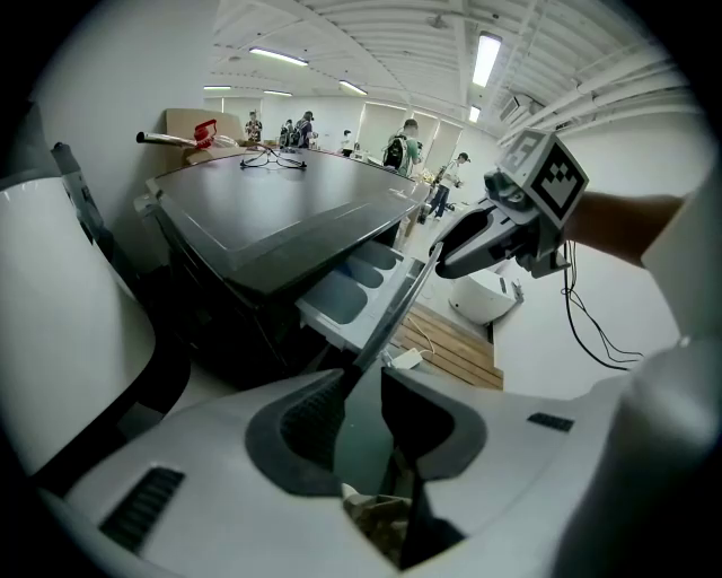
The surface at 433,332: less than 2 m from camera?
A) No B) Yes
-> B
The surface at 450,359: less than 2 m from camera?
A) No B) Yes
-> B
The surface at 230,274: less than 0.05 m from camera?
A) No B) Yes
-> A
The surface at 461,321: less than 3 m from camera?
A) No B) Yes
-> B
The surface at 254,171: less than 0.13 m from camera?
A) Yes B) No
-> B
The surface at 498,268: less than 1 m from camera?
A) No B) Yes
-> A
